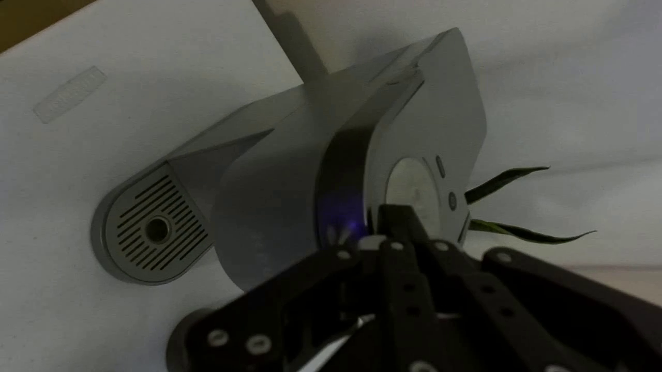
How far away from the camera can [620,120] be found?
25.17 inches

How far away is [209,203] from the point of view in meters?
0.399

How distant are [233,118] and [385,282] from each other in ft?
1.254

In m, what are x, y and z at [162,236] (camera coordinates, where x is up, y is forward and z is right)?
(-0.050, 0.390, -0.175)

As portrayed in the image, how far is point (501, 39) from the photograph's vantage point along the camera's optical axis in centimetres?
63.5

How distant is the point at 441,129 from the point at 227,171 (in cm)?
15.1

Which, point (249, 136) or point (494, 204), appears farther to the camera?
point (494, 204)

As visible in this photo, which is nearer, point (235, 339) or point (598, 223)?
point (235, 339)

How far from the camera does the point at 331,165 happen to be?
189mm

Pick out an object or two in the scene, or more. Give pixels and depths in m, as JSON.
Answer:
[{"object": "drip tray", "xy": [140, 227], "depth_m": 0.373}, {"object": "rectangular label", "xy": [70, 95], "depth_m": 0.354}]

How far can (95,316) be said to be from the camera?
1.153ft

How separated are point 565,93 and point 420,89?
1.743 feet

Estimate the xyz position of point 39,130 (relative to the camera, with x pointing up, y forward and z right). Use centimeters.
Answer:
(5.0, 33.3, -25.7)

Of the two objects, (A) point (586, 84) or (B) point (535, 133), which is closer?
(A) point (586, 84)

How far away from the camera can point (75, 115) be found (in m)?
0.357

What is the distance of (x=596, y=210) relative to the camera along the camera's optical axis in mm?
767

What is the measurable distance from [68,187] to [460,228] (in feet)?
1.119

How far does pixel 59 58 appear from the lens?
351 mm
